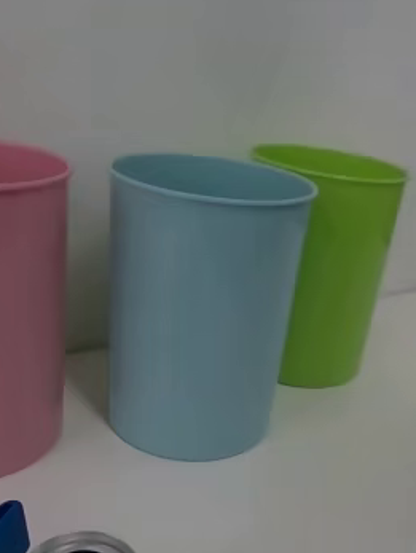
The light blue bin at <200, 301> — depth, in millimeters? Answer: 463 mm
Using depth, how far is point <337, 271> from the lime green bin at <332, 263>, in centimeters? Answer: 1.0 cm
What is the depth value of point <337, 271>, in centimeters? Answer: 59.5 cm
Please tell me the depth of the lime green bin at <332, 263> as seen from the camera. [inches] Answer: 23.2 in
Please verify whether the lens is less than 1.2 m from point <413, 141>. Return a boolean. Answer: true
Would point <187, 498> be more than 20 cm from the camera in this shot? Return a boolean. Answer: true
